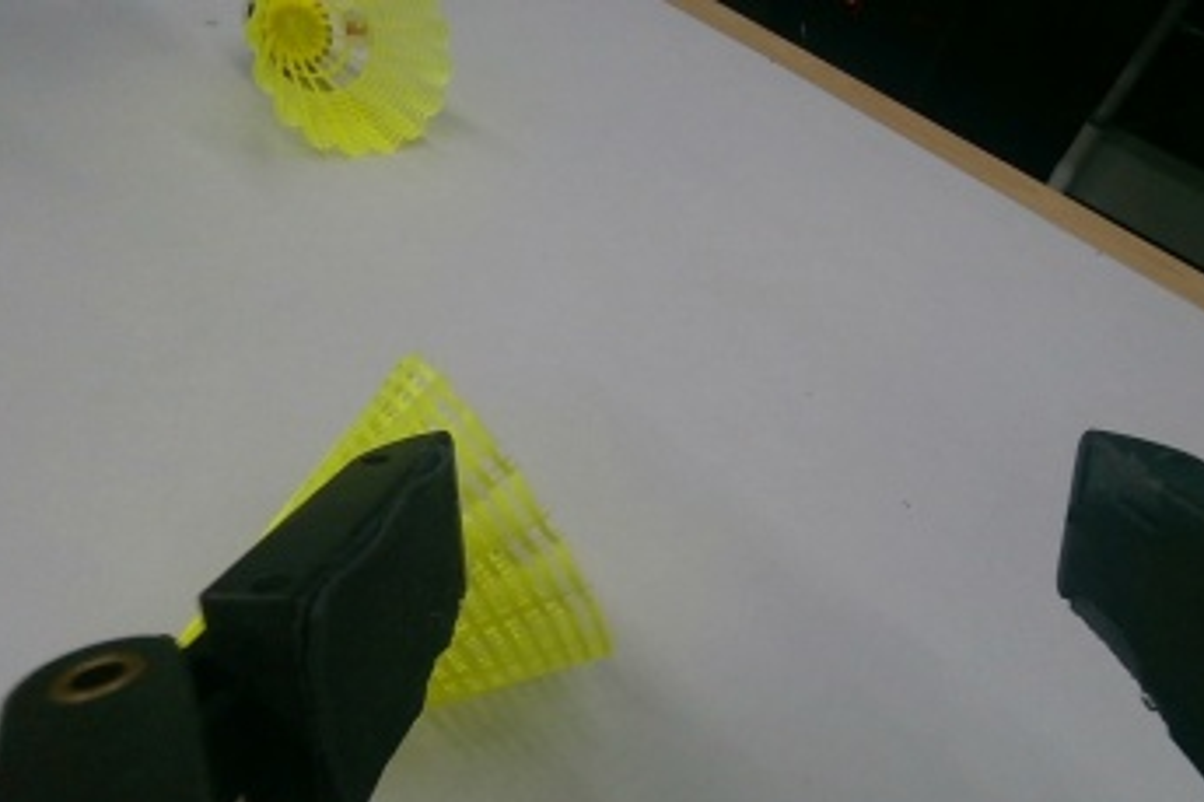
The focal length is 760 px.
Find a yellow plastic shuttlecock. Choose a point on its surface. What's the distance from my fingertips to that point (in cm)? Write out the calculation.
Where the fingertips would meet: pixel (755, 464), depth ≈ 11.2 cm
Yellow plastic shuttlecock: pixel (348, 54), depth ≈ 26.1 cm
Ahead = object depth - fingertip depth = 26.1 - 11.2 = 14.9 cm
Right of the fingertips ≈ -12.9 cm
Down from the fingertips ≈ -13.3 cm
Distance = sqrt(ahead^2 + right^2 + down^2) = sqrt(14.9^2 + (-12.9)^2 + (-13.3)^2) = 23.8 cm
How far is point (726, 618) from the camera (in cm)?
17.4
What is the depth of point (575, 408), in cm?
20.6
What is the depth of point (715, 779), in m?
0.149
